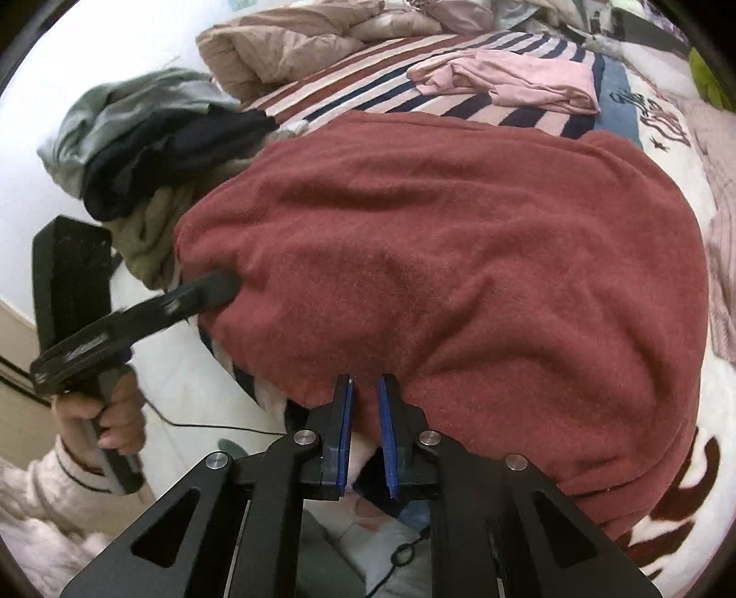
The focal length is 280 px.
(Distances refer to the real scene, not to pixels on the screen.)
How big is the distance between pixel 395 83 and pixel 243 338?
44.9 centimetres

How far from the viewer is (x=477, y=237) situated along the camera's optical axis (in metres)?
0.121

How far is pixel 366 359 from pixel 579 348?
0.090 m

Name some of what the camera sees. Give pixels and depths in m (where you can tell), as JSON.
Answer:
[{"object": "pink garment", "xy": [506, 81]}, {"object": "striped blanket", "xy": [382, 83], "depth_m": 0.356}, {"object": "dark red fleece garment", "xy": [460, 258], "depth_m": 0.118}]

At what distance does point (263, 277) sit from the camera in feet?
0.486

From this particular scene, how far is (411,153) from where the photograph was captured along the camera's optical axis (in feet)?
0.546

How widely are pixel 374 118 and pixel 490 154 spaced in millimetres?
137

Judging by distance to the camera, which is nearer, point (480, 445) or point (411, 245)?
point (480, 445)

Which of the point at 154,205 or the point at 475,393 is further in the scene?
the point at 154,205

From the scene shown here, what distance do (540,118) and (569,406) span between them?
0.300m

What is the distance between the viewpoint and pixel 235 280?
0.155m

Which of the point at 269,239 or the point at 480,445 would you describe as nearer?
the point at 480,445

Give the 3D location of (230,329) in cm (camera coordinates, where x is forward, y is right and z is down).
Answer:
(14.6, -7.3, 0.9)

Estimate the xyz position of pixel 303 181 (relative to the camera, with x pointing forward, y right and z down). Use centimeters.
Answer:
(16.7, -3.8, -8.5)

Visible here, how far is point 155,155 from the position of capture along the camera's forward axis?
0.632ft

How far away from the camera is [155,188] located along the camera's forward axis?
0.212 m

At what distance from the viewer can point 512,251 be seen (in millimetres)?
114

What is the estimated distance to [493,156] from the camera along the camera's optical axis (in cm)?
15.0
